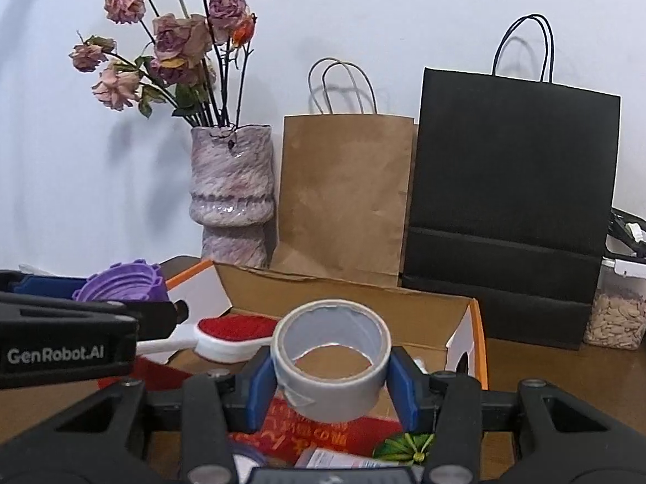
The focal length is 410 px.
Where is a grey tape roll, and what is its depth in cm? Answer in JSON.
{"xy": [329, 322], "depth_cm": 15.6}
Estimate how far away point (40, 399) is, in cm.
31.0
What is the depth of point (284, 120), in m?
0.640
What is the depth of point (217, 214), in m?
0.576
